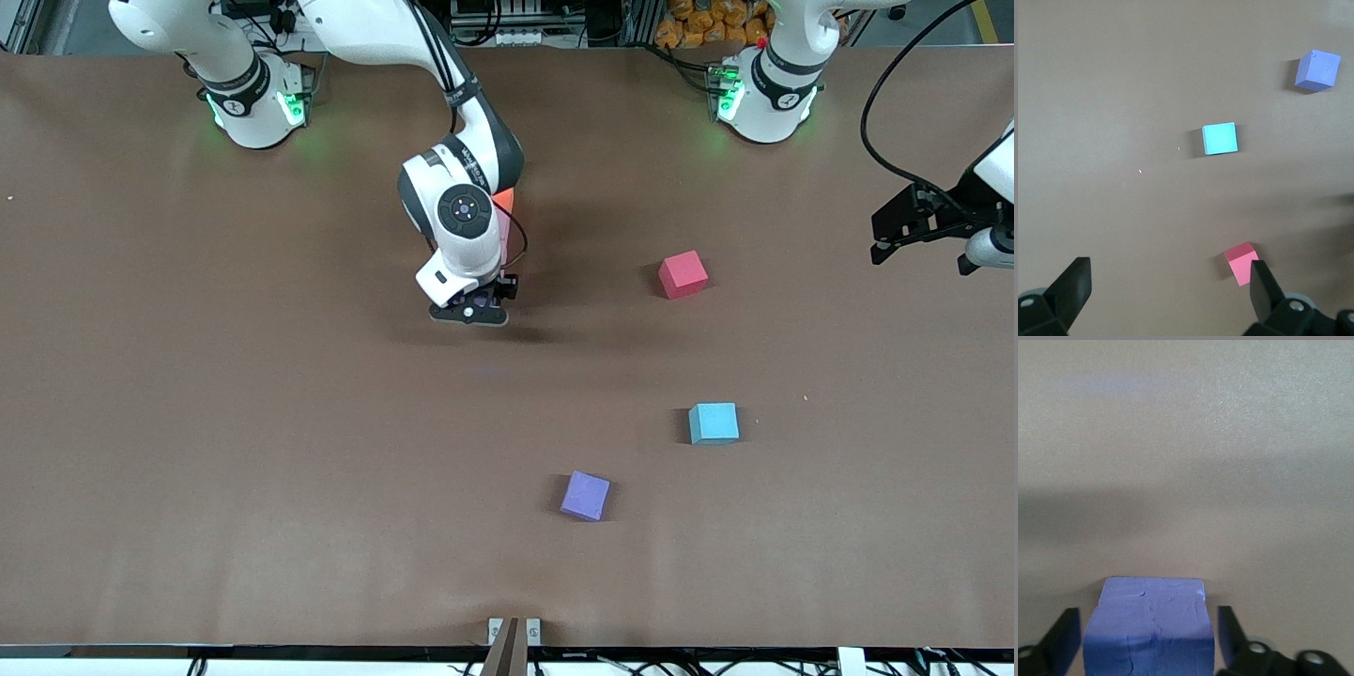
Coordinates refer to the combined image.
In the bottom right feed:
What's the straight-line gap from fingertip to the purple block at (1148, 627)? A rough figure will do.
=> 4 cm.
